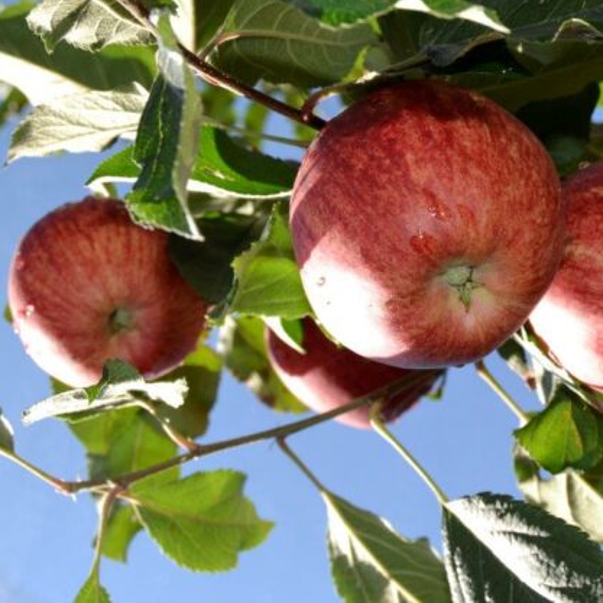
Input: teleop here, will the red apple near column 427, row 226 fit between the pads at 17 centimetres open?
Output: Yes
